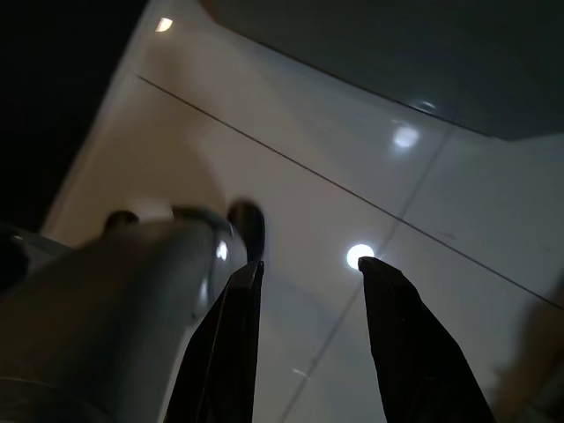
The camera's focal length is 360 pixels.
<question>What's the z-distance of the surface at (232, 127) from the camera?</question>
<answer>Somewhere near 64.8 cm.</answer>
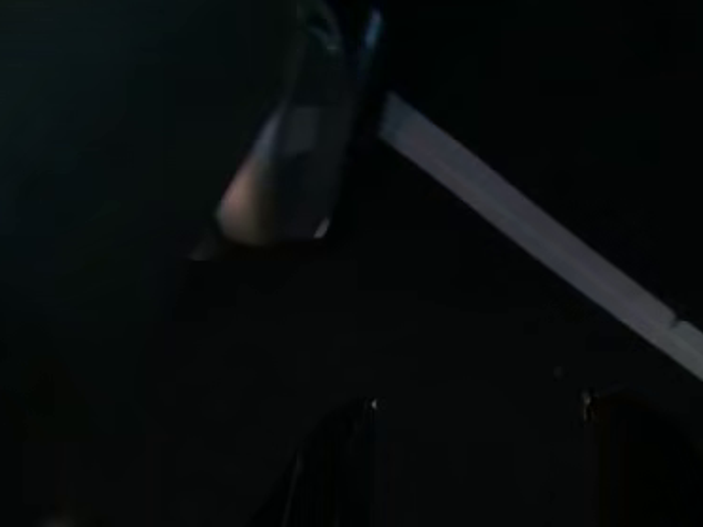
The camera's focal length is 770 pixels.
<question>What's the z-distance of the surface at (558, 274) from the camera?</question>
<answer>Somewhere near 54.5 cm.</answer>
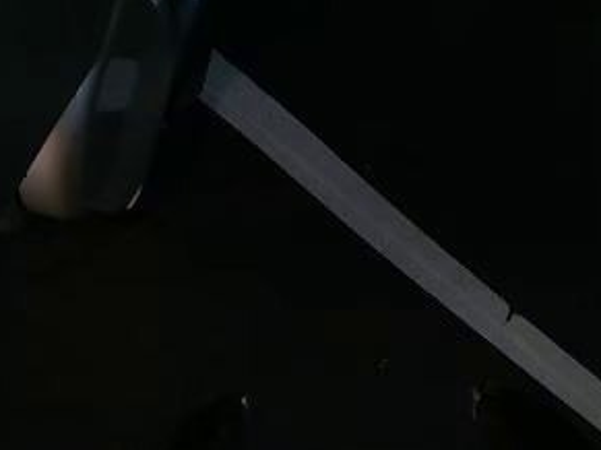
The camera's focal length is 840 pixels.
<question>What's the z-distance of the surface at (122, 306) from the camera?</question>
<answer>Somewhere near 58.2 cm.</answer>
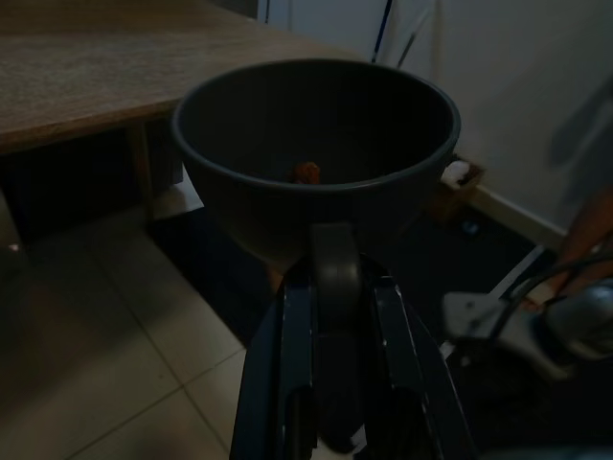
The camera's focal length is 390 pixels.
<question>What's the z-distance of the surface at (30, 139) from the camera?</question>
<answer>Somewhere near 32.5 cm.</answer>
